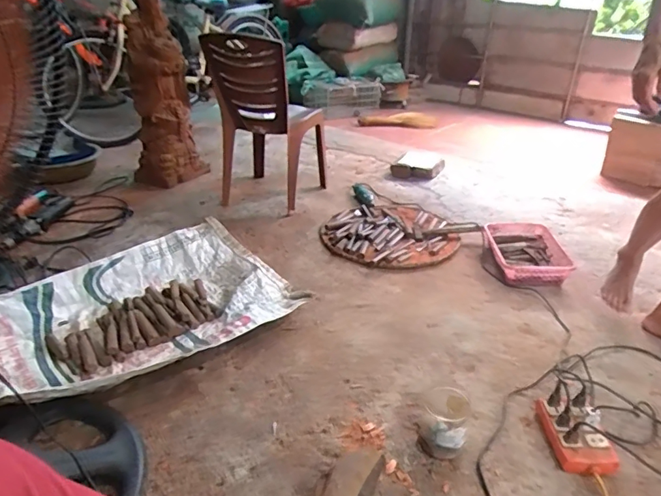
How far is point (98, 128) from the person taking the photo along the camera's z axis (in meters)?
2.349

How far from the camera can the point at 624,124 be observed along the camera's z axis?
2044 millimetres

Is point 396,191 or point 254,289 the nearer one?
point 254,289

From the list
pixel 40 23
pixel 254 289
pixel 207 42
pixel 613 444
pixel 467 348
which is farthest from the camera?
pixel 40 23

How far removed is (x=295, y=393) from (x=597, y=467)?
0.609 meters

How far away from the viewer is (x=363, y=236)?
5.368ft

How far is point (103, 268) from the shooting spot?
1241 mm

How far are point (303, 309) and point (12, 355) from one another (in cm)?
66.4

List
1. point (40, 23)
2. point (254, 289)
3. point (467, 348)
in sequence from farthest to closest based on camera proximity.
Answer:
point (40, 23)
point (254, 289)
point (467, 348)

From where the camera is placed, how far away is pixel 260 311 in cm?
121.1

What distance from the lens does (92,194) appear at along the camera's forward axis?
1.713 metres

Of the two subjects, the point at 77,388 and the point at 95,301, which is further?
the point at 95,301

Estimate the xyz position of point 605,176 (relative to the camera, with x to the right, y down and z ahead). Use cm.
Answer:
(131.8, -34.3, 219.1)

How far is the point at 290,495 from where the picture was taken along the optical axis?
84.3cm

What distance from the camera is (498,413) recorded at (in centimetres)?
99.4

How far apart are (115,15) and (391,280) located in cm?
158.0

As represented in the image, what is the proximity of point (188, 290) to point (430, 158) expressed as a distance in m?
1.383

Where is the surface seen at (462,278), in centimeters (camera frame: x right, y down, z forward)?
(42.5, 9.7, 148.9)

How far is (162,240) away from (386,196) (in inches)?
38.57

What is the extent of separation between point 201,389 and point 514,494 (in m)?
0.653

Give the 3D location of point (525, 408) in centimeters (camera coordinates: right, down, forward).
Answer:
(42.3, 34.7, 100.0)

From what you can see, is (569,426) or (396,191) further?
(396,191)

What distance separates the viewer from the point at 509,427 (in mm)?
961
